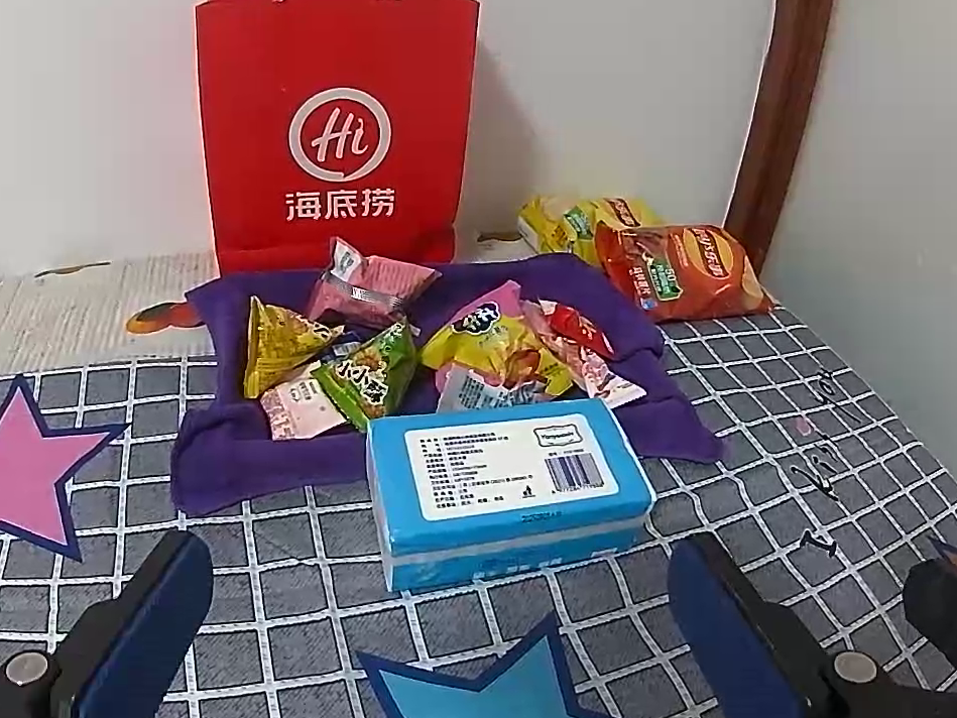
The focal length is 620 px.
If the robot kept only the left half of the image, would the pink star still be visible?
Yes

Suppose the left side of the image were blacked out. Would the pink star be hidden?
Yes

